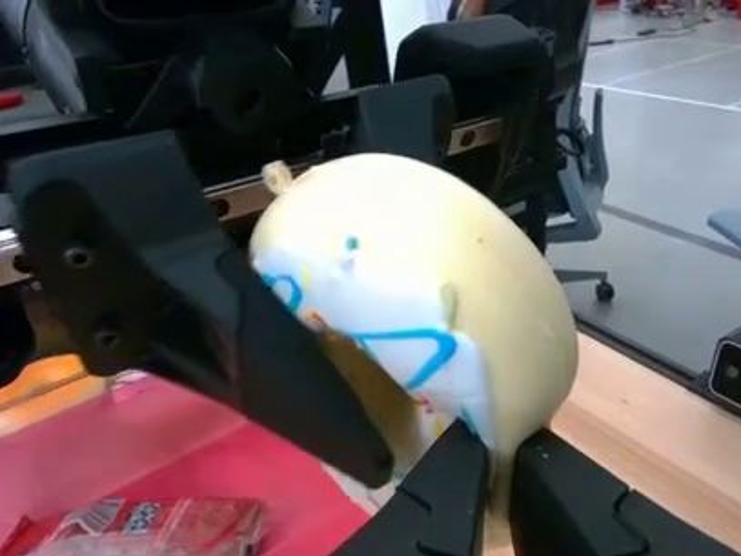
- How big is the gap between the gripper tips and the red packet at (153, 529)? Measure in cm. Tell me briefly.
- Looks like 29.6 cm.
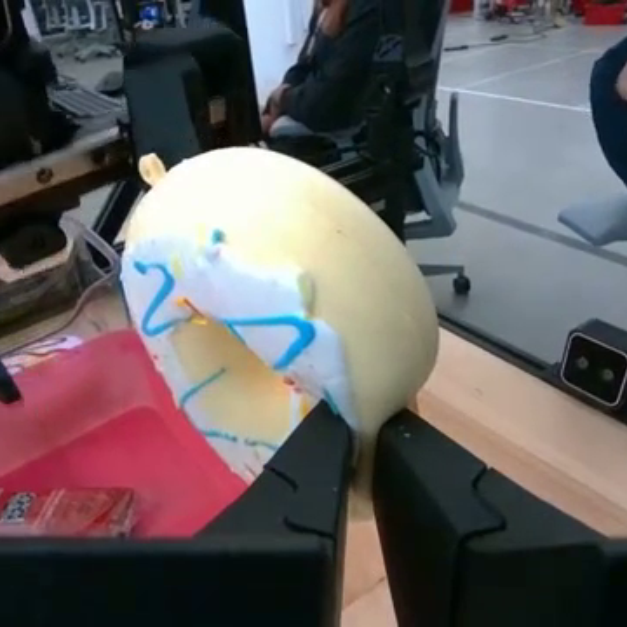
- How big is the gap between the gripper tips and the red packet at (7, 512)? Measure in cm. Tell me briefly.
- Looks like 30.8 cm.
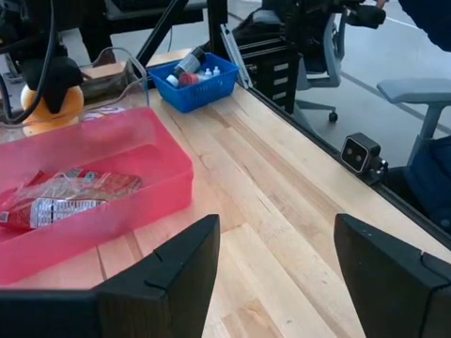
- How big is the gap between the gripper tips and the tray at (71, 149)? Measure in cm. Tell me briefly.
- Looks like 44.3 cm.
